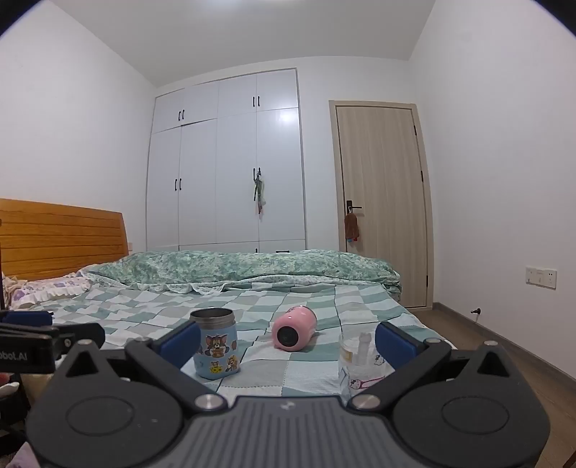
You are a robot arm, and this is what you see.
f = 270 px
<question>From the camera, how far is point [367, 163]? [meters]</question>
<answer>roughly 2.33 m</answer>
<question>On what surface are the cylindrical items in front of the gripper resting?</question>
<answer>They are resting on a bed covered with a green and white checked sheet.</answer>
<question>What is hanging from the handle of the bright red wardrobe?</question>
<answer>The wardrobe is white, not red; a small dark item hangs there.</answer>
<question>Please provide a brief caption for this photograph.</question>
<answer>Gripper facing objects on a bed</answer>
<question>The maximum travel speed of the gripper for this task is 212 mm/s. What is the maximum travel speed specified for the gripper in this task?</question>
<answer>The maximum travel speed specified for the gripper is 212 mm/s.</answer>
